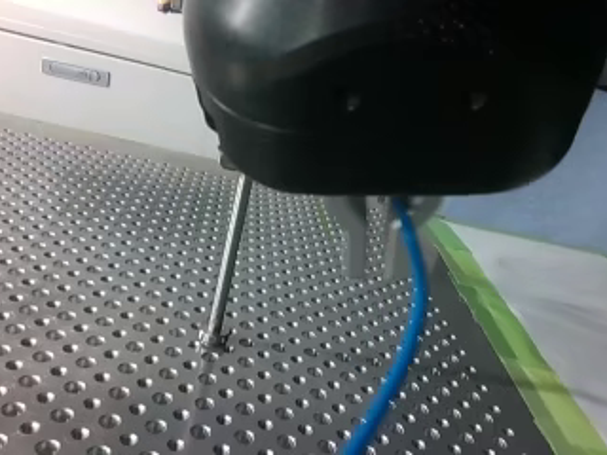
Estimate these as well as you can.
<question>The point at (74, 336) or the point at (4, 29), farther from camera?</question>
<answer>Probably the point at (4, 29).</answer>
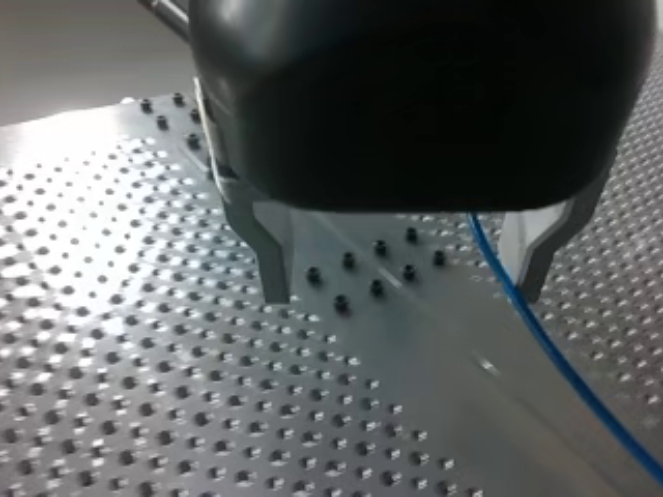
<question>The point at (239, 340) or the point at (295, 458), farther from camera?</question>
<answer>Probably the point at (239, 340).</answer>
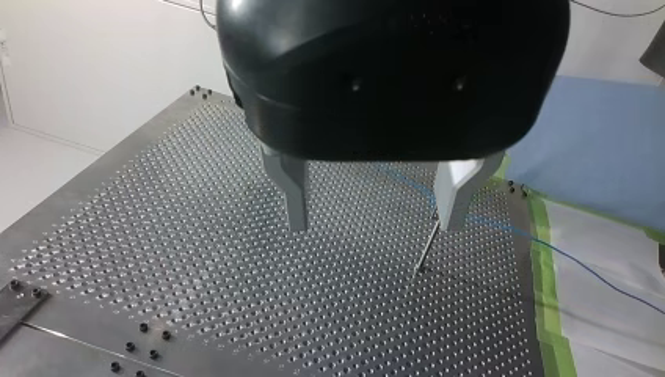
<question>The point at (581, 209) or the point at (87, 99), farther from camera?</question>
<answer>Probably the point at (87, 99).</answer>
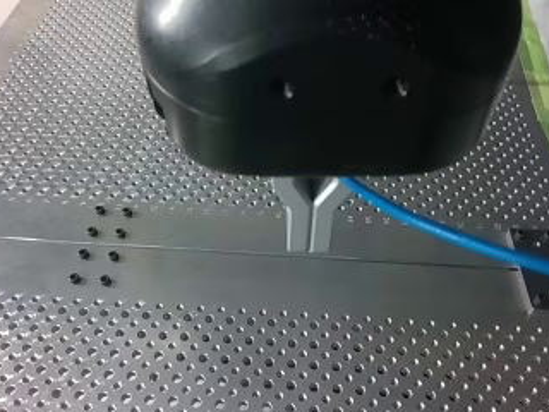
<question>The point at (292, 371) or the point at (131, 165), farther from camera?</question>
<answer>Probably the point at (131, 165).</answer>
